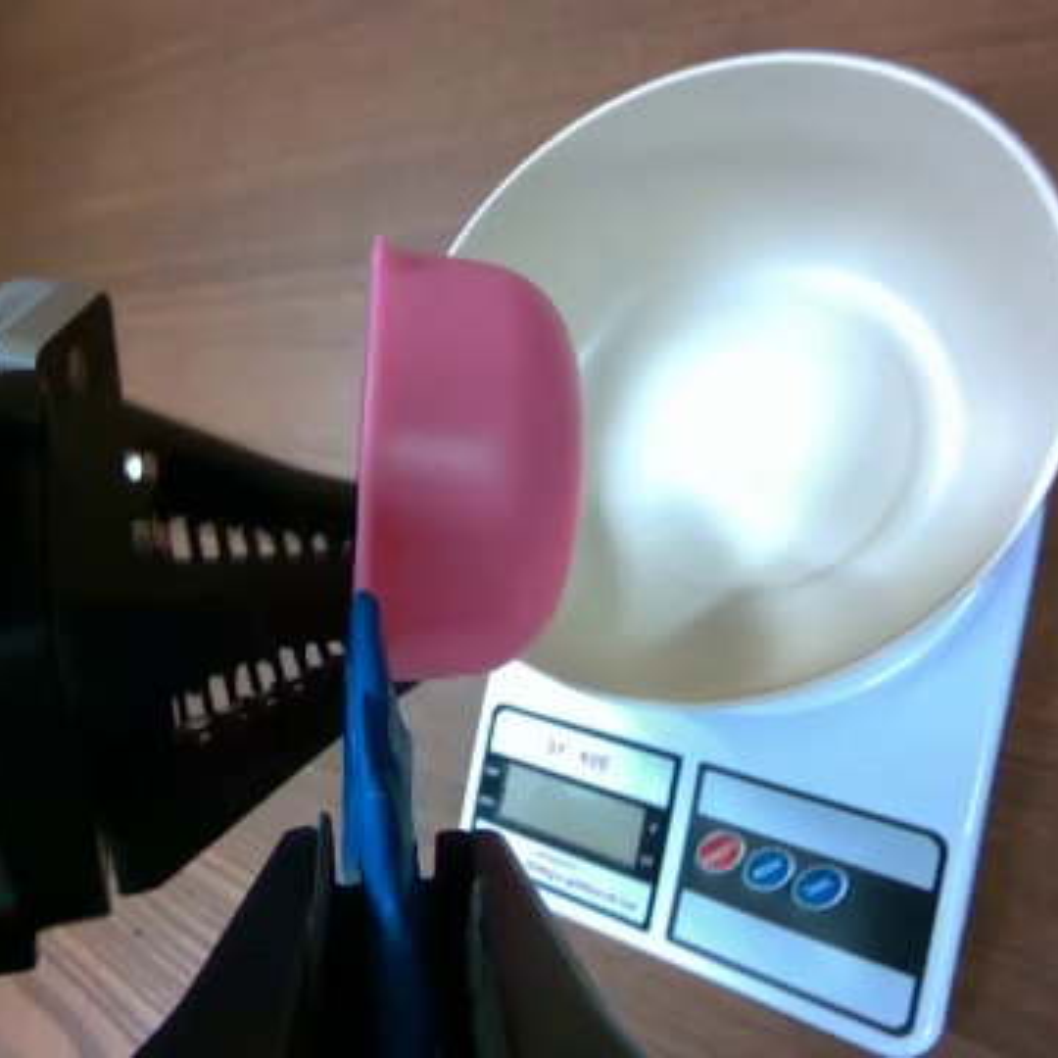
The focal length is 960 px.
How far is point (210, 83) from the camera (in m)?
0.556
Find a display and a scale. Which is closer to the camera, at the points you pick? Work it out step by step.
Display: at (571, 812), depth ≈ 31.2 cm
Scale: at (747, 836), depth ≈ 27.9 cm
Depths: 27.9 < 31.2
Closer: scale
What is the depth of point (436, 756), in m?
0.367
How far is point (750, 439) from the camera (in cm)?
28.3
